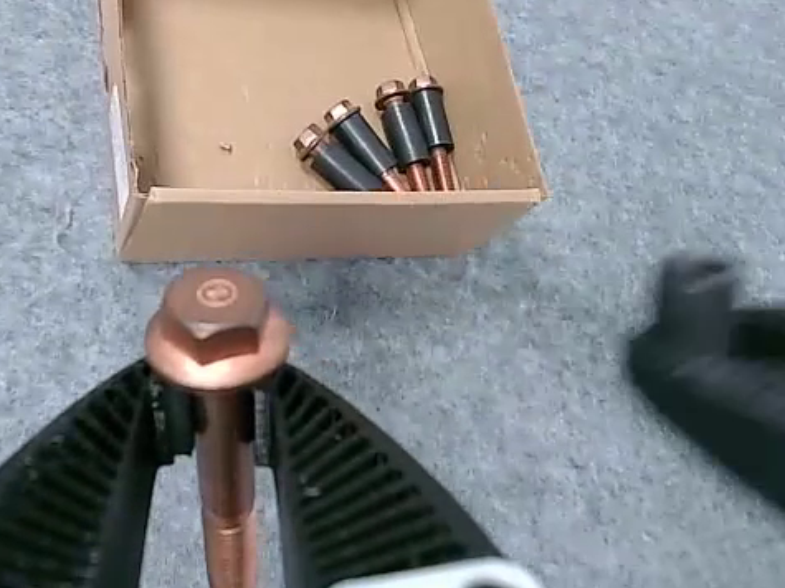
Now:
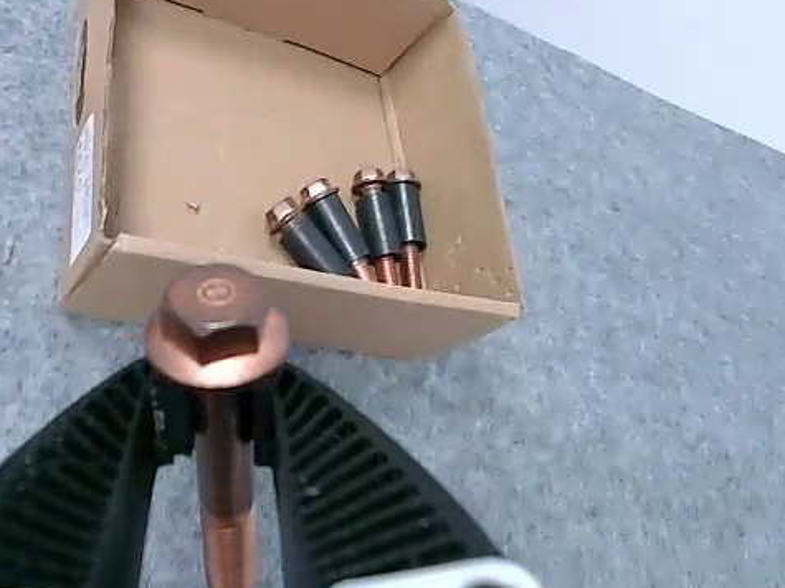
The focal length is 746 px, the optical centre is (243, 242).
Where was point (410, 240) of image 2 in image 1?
[437, 144]
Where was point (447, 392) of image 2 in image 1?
[489, 280]
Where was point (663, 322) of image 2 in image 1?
[717, 181]
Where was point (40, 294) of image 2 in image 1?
[101, 249]
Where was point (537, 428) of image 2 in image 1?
[585, 302]
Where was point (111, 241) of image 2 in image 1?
[145, 196]
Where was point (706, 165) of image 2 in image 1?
[759, 10]
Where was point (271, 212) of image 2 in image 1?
[298, 140]
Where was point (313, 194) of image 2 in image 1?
[336, 116]
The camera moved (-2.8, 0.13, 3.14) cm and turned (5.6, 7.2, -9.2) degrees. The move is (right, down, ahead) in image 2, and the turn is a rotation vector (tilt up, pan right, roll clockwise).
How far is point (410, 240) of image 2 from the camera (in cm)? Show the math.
Match in image 1: (437, 144)
Lens distortion: small
Without the rotation = (437, 144) rotated by (-5.6, -7.2, 9.2) degrees = (346, 243)
Shift in x = 346 - 410 = -64 px
Pixels from centre = 346 - 243 = 103 px
Depth = (focal length × move right - pixels from centre × move ahead) / shift = (746 × (-2.8) - 103 × 3.14) / (-64) = (-2088.8 - 323.42) / (-64) = -2412.22 / (-64) = 37.7 cm
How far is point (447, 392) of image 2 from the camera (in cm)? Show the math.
Match in image 1: (489, 280)
Lens distortion: small
Without the rotation = (489, 280) rotated by (-5.6, -7.2, 9.2) degrees = (377, 382)
Shift in x = 377 - 447 = -70 px
Pixels from centre = 377 - 243 = 134 px
Depth = (focal length × move right - pixels from centre × move ahead) / shift = (746 × (-2.8) - 134 × 3.14) / (-70) = (-2088.8 - 420.76) / (-70) = -2509.56 / (-70) = 35.9 cm
